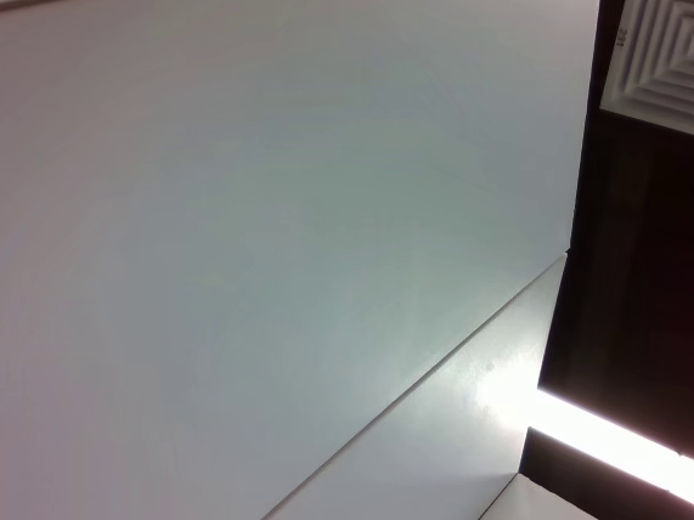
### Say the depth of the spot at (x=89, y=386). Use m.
Around 0.396 m.

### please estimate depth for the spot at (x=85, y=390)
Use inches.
Around 15.6 in.

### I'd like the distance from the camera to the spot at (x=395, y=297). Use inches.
Around 24.6 in.

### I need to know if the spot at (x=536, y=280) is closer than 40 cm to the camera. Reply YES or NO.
NO.

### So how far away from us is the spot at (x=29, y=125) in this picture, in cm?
Around 32.6 cm.

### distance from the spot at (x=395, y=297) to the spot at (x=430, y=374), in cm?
Around 14.1 cm.

